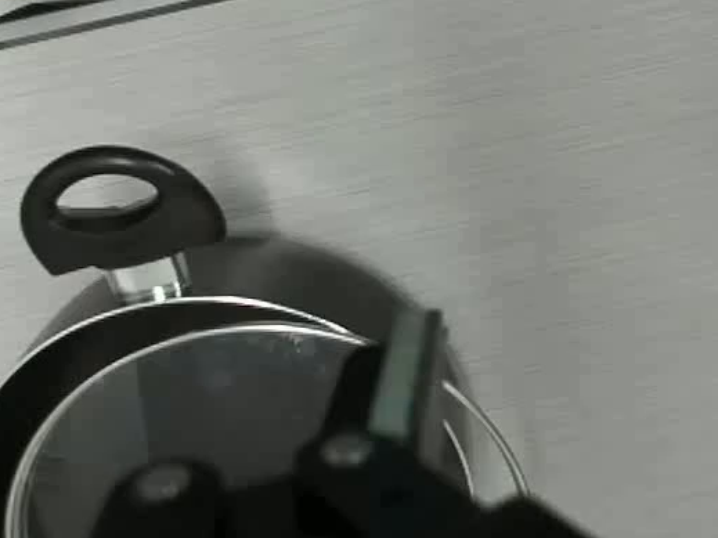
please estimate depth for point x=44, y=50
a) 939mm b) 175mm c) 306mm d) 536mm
d
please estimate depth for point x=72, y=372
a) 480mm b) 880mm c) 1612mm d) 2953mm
a
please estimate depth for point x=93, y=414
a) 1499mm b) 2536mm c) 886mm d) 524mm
d
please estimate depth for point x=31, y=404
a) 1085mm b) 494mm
b
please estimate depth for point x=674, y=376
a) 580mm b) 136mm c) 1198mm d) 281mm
a
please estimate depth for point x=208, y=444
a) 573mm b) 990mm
a
